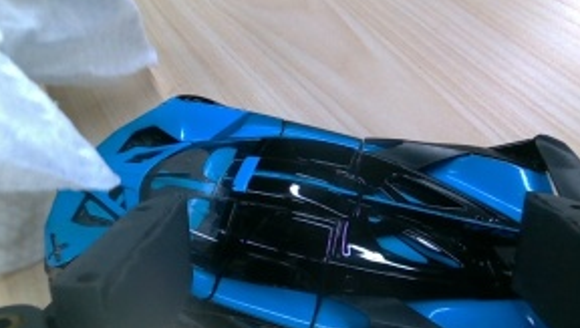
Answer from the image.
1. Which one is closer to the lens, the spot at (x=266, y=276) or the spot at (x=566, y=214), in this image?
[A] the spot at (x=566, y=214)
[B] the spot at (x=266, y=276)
[A]
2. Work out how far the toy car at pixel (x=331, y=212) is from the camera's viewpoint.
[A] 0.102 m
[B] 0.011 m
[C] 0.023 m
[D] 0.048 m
[A]
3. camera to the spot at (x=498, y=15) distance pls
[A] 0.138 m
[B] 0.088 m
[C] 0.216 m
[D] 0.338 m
[C]
